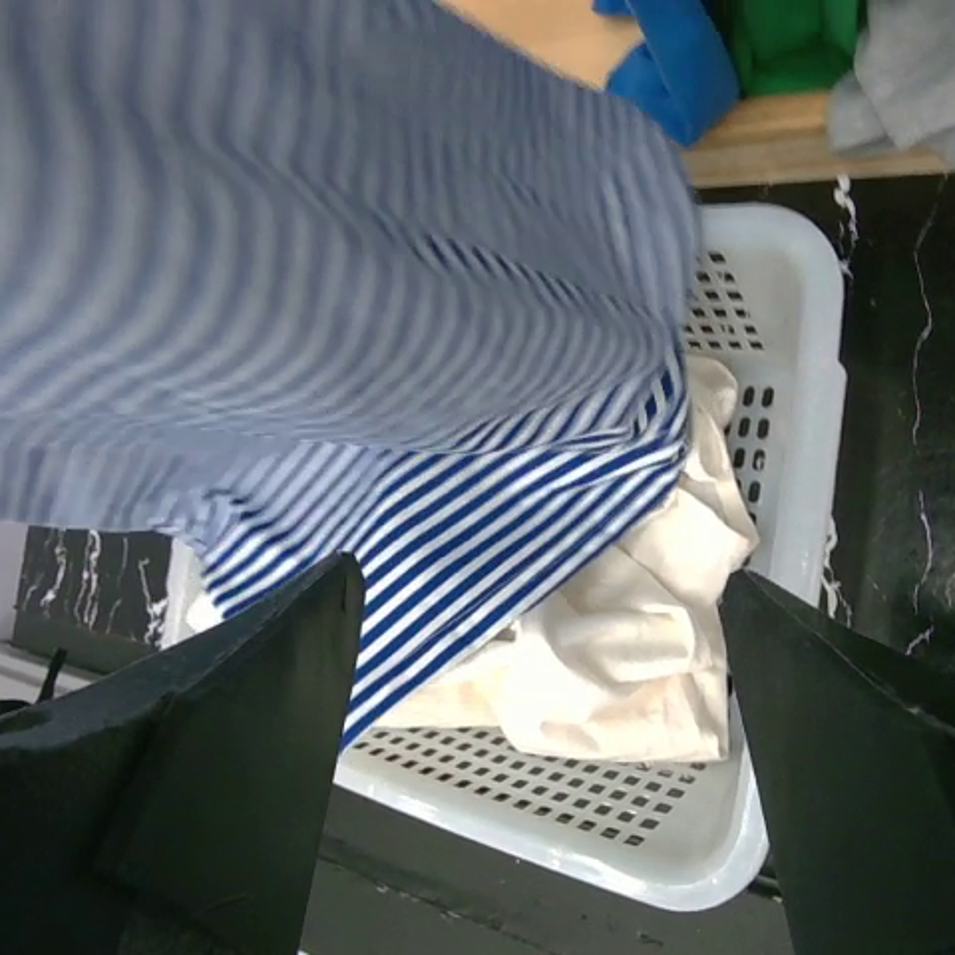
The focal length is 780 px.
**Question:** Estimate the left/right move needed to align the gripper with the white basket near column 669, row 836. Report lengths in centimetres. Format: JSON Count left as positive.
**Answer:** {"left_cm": -5.1}

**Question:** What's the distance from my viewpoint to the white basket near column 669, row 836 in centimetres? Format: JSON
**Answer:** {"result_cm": 30.0}

